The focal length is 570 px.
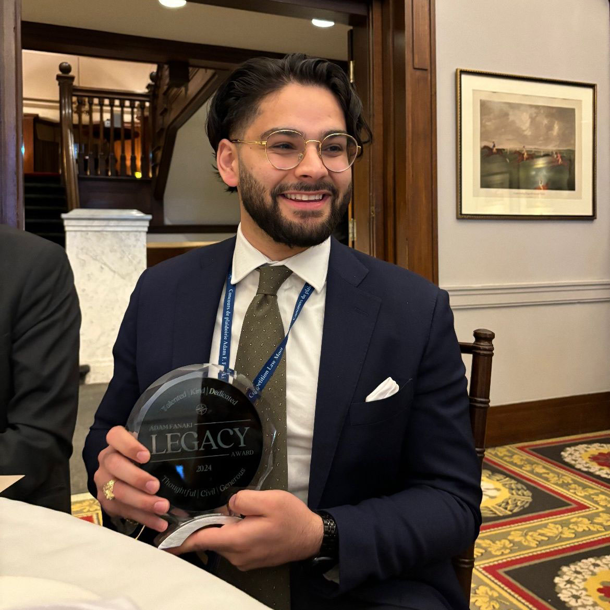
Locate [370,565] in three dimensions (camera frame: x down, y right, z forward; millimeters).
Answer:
(412, 104, 904)

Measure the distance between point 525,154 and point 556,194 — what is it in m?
0.35

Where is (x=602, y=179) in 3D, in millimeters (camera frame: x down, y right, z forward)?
(-851, 2019, 3883)

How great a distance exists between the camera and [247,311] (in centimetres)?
109

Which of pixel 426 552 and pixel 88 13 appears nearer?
pixel 426 552

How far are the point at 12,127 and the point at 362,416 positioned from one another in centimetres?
247

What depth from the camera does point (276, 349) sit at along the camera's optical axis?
1.03 meters

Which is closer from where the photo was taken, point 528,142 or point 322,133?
point 322,133

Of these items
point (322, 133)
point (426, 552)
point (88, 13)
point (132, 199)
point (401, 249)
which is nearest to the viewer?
point (426, 552)

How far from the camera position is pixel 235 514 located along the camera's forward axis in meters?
0.79

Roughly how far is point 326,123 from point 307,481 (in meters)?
0.70

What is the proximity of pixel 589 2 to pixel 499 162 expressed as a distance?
1281 millimetres

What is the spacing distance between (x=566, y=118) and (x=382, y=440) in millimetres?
3427

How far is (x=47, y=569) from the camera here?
0.58 meters

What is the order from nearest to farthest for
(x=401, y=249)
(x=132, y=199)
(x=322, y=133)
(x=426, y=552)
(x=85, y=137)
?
1. (x=426, y=552)
2. (x=322, y=133)
3. (x=401, y=249)
4. (x=132, y=199)
5. (x=85, y=137)

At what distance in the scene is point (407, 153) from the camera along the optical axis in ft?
11.0

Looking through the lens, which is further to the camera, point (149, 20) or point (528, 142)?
point (149, 20)

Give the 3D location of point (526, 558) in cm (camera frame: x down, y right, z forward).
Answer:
(100, 87, 225)

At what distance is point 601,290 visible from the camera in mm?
3930

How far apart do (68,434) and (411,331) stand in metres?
0.88

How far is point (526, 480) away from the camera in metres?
3.06

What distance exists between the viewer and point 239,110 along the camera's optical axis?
1.27 meters

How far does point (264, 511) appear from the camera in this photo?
77 centimetres
